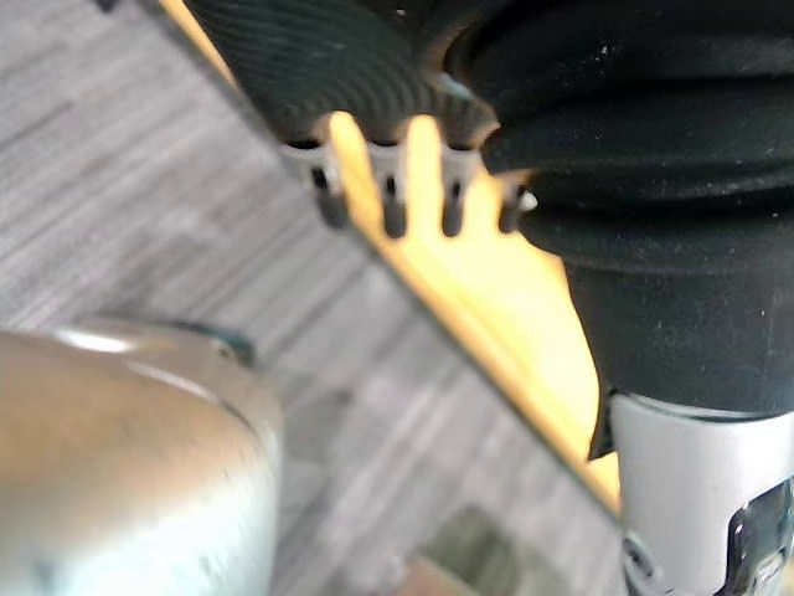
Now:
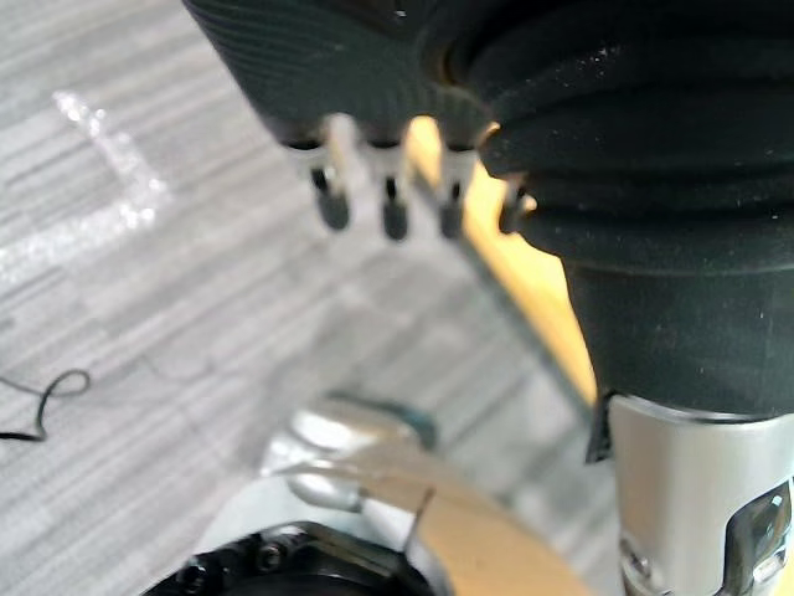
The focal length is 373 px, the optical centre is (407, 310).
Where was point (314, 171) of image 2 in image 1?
on the gripper
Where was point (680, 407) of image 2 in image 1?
on the gripper
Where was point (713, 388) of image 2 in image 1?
on the gripper
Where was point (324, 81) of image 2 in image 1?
on the gripper
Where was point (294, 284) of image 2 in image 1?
[18, 180]
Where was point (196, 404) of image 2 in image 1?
out of view
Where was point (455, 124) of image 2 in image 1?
on the gripper
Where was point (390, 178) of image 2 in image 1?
on the gripper
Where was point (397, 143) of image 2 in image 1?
on the gripper
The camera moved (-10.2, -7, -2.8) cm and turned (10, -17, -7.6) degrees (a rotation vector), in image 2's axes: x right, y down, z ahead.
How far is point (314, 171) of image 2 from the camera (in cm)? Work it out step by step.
Same point in image 1: it moves with the camera, so can't triangulate
Depth by eye ≈ 14.6 cm
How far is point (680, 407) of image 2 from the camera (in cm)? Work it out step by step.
Same point in image 1: it moves with the camera, so can't triangulate
Depth by eye ≈ 6.8 cm
